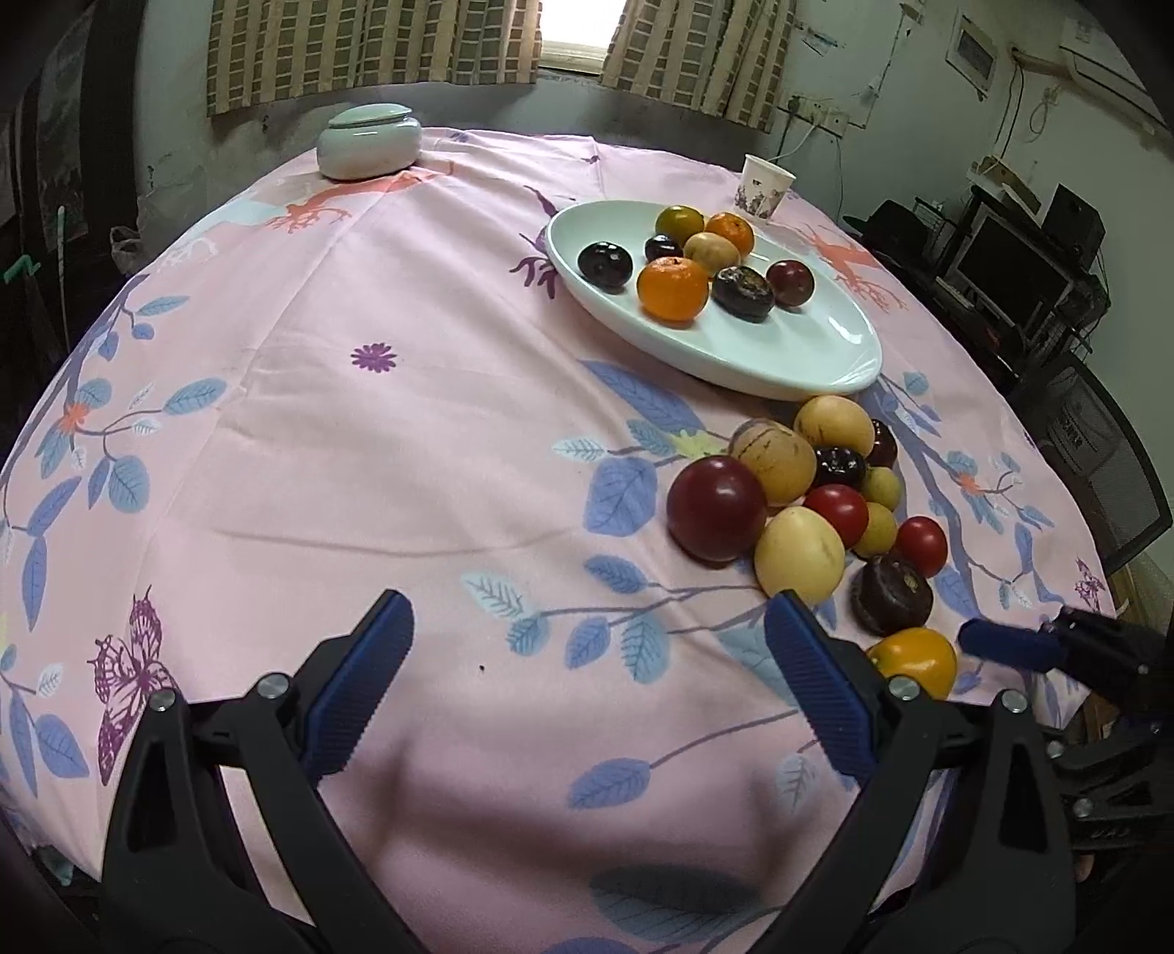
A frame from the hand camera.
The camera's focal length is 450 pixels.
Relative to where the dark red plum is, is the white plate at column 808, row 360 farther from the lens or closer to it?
farther
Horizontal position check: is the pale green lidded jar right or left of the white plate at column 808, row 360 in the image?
left
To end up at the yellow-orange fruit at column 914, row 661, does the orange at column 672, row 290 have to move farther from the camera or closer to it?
closer
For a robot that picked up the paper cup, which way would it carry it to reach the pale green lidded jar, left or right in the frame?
left
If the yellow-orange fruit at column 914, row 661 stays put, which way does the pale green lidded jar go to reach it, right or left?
right
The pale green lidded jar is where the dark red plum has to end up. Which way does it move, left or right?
left
